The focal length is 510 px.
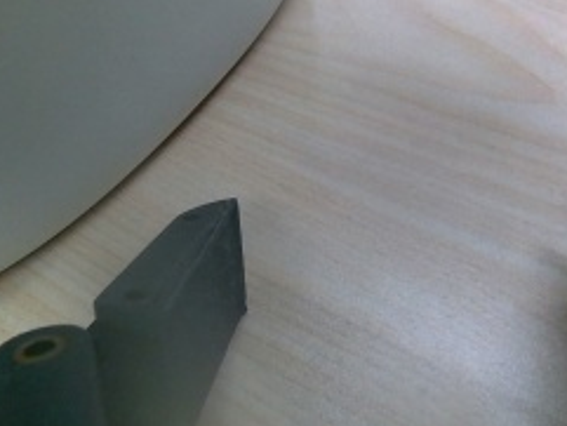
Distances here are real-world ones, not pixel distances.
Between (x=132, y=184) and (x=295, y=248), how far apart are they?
0.177 ft

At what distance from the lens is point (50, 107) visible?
13.5 cm

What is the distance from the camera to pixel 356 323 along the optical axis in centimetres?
12.5

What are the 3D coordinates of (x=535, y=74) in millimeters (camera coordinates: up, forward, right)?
(43, 146, 77)

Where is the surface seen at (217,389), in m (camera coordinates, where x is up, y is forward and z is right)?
(-0.041, 0.124, -0.015)

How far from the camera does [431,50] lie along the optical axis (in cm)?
15.8

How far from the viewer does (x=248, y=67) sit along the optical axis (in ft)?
0.556

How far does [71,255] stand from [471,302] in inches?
4.26

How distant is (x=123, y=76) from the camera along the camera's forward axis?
0.145 meters

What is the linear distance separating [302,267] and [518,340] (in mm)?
56

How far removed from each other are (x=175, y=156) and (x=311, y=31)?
0.201 ft

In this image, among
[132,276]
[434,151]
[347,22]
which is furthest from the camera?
[347,22]

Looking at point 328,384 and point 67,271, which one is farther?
point 67,271

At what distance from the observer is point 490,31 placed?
0.515ft

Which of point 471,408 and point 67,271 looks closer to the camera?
point 471,408

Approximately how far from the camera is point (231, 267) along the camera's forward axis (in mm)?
99

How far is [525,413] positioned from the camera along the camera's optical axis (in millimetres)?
107

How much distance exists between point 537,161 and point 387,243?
0.160 feet

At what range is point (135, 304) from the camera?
0.239 ft

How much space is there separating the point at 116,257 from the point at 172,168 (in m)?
0.030

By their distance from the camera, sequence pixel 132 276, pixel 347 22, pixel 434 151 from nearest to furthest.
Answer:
pixel 132 276 < pixel 434 151 < pixel 347 22

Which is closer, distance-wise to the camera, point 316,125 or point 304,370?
point 304,370

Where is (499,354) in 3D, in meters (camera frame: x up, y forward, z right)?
(-0.033, 0.114, 0.050)
